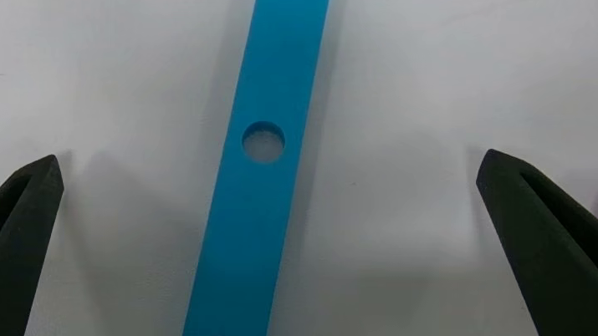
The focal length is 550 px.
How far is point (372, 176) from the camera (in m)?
0.14
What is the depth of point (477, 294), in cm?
13.2
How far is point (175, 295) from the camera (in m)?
0.13
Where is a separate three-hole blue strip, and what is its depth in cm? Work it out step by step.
Position in the image: (233, 264)
Endpoints: (221, 156), (297, 171)
Size in pixels = sqrt((297 - 221)**2 + (171 - 156)**2) = 77 px
Real size ~ 1.8 cm
Distance = focal length * real size / size in pixels = 550 * 1.8 / 77 = 12.9 cm
